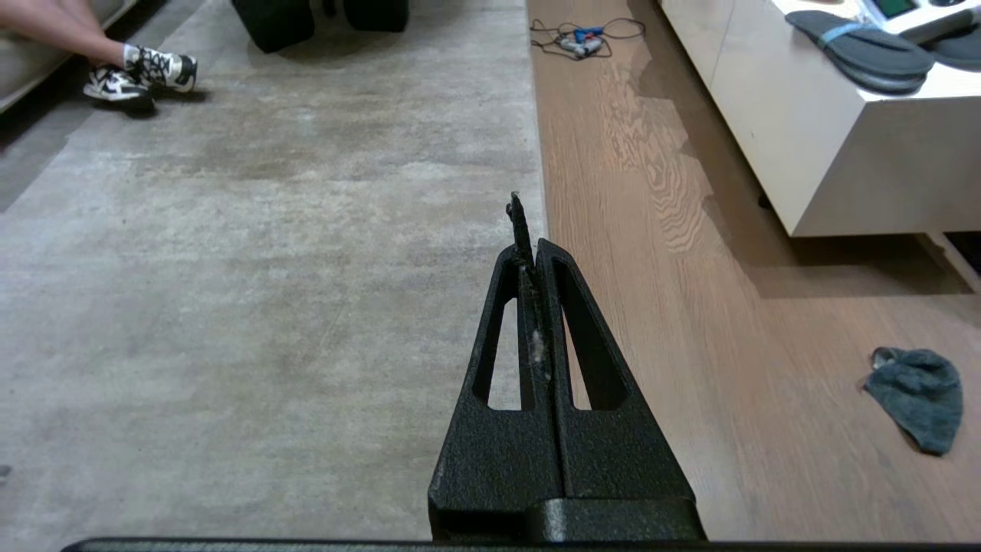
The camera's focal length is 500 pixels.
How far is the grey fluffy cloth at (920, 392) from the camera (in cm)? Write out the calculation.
Actual size ≈ 13.1 cm
Edges: (893, 418), (951, 364)
Size in pixels = √((951 - 893)² + (418 - 364)²) = 79 px
Depth = focal length × actual size / size in pixels = 500 × 13.1 / 79 = 82.9 cm
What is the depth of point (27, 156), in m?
1.453
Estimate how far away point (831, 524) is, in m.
0.743
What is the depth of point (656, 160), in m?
1.339
